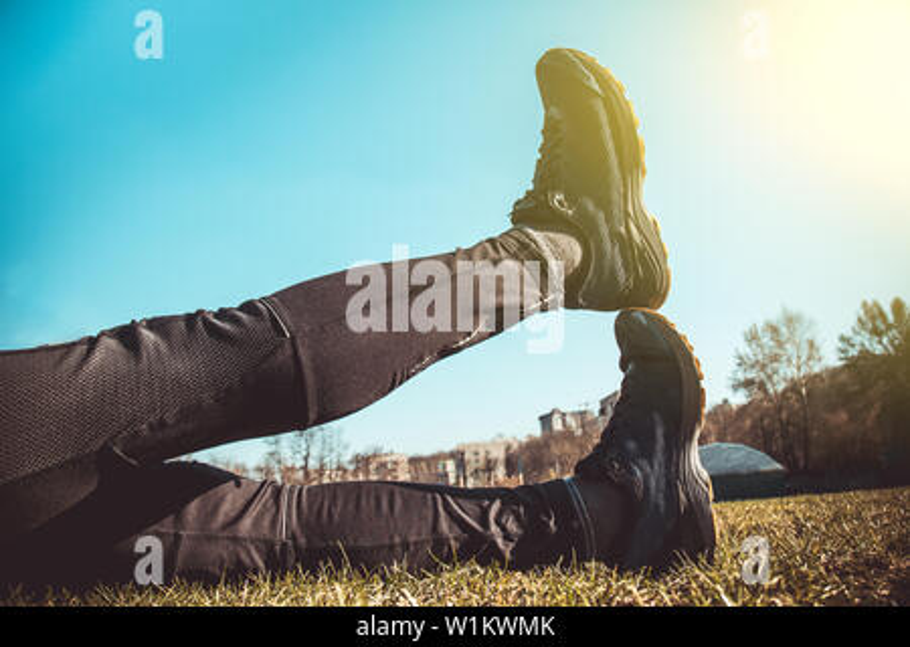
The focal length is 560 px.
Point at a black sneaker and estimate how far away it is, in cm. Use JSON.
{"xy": [595, 187], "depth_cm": 58.7}
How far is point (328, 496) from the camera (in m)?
0.407
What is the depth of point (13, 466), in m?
0.296
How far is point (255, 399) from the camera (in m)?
0.333
